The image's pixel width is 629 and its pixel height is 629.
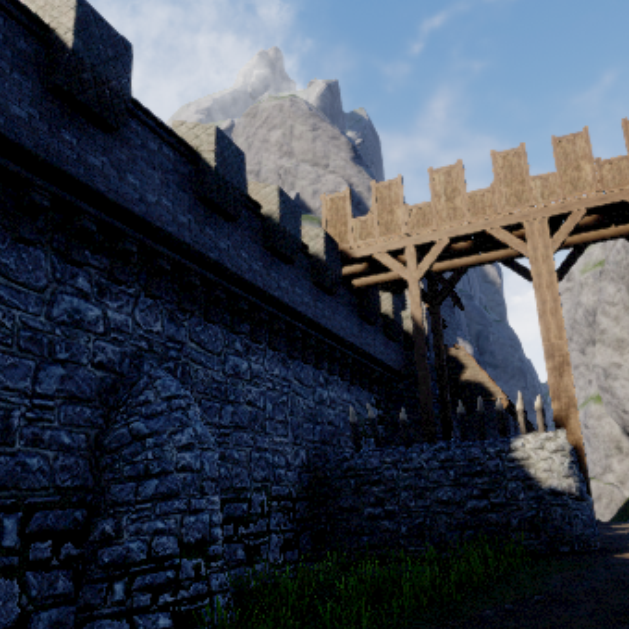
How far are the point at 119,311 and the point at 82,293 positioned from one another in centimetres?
90

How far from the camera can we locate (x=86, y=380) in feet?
35.0

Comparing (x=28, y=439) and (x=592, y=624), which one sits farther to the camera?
(x=28, y=439)

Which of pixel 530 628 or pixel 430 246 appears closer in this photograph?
pixel 530 628

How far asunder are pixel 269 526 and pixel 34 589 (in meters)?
6.90

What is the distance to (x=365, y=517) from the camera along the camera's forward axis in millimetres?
16547

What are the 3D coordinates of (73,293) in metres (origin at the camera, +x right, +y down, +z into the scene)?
(-4.11, -0.33, 10.80)

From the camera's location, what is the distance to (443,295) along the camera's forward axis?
21181mm

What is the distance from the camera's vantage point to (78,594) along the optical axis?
31.7ft

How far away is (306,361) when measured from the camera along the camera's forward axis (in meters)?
18.4

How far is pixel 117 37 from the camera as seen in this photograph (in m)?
11.6

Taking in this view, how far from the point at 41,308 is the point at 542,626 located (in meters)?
9.38

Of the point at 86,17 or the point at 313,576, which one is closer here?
the point at 86,17

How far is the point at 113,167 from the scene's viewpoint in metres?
11.6

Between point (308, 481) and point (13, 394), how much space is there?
32.5 ft

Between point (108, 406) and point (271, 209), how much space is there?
7.69 metres

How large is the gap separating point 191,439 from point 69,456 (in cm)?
198

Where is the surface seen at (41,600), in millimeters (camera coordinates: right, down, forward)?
(-3999, 4270, 9086)

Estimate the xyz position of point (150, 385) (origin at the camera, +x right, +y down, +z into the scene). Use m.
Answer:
(-2.99, 1.36, 11.40)

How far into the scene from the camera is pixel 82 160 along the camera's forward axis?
10.9 meters

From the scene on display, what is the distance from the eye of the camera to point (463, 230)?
1860 centimetres

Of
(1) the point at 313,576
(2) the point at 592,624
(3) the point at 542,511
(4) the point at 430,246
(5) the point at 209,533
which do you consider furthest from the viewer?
(4) the point at 430,246

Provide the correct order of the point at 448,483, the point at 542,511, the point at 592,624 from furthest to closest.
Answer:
the point at 448,483, the point at 542,511, the point at 592,624
